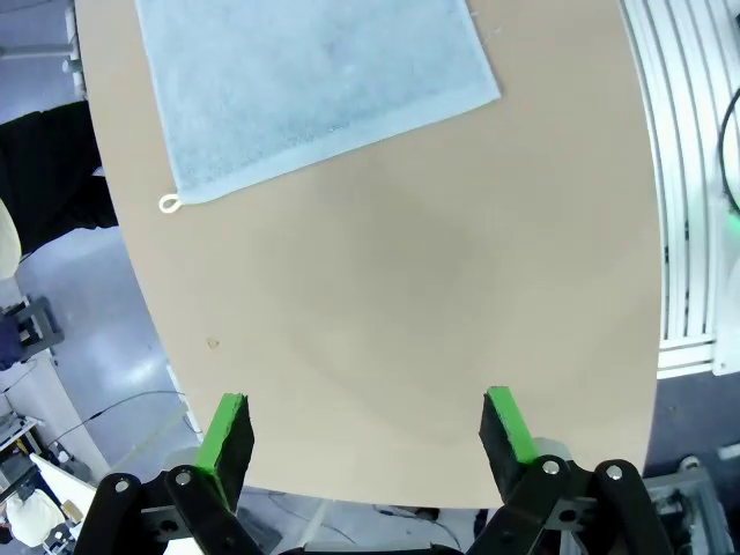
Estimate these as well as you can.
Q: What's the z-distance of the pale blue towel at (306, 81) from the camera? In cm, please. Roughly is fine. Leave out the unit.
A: 34
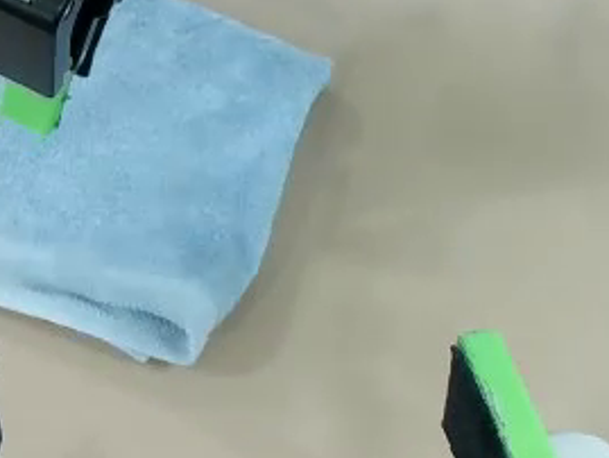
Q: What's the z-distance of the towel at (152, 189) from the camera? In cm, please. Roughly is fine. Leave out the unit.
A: 38
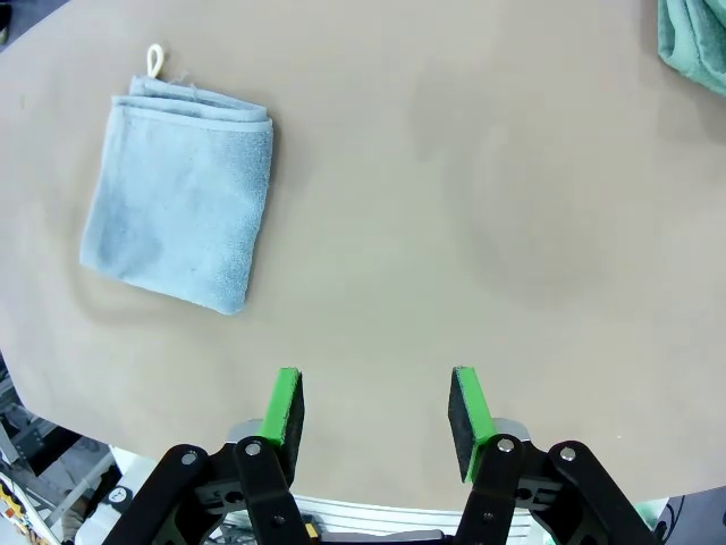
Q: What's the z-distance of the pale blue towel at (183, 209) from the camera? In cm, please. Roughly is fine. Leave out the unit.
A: 34
